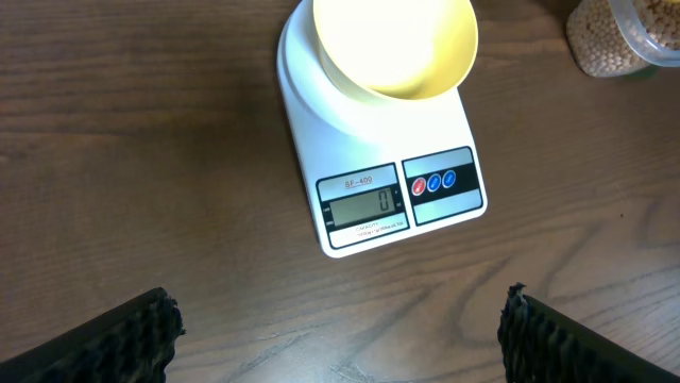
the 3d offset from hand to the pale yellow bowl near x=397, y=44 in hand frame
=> right: 44 mm / up: 57 mm / forward: 229 mm
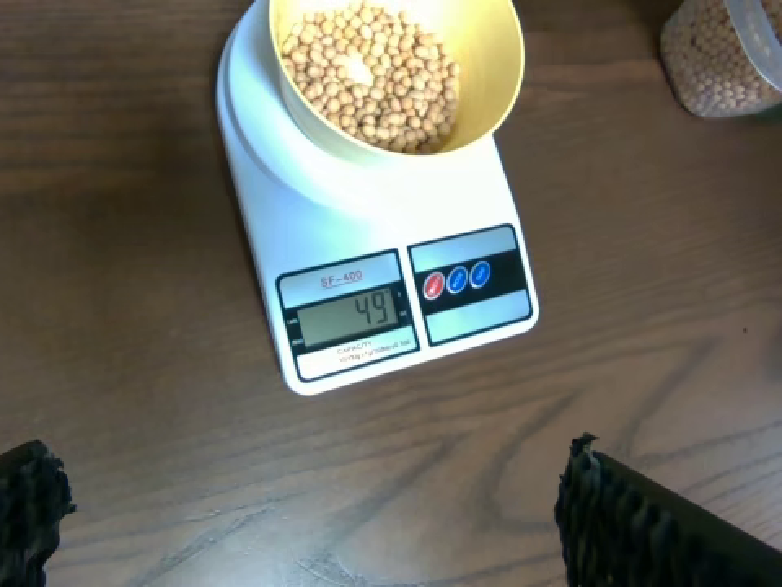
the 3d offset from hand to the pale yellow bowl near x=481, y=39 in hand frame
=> right: 82 mm / up: 71 mm / forward: 221 mm
